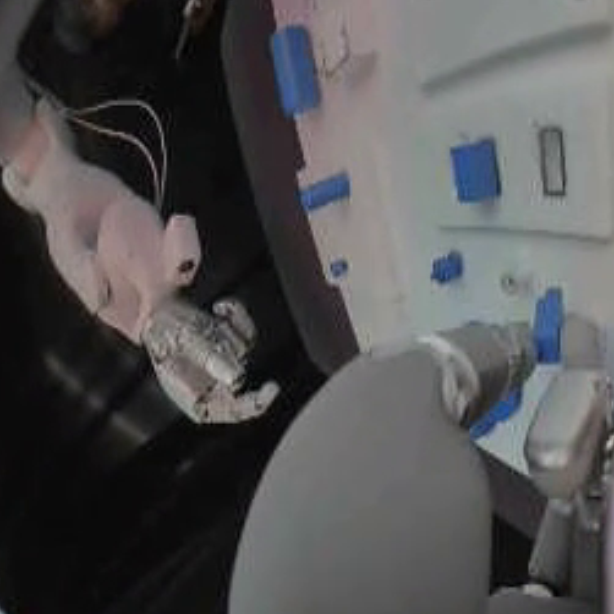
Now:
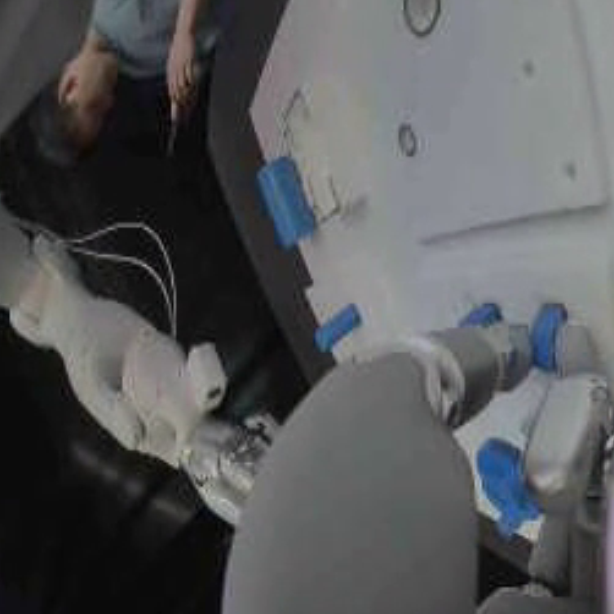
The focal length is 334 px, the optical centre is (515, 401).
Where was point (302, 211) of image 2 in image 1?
[307, 74]
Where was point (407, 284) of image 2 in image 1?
[401, 139]
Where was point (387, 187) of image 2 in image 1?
[399, 37]
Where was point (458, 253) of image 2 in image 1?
[459, 93]
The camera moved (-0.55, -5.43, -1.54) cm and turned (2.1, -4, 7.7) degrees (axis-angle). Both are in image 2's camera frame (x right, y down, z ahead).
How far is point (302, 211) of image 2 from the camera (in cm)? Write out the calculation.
In image 1: (307, 74)
Lens distortion: too large to triangulate
Estimated depth ≈ 22.2 cm
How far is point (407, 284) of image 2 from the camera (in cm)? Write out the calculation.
In image 1: (401, 139)
Lens distortion: too large to triangulate
Estimated depth ≈ 20.1 cm
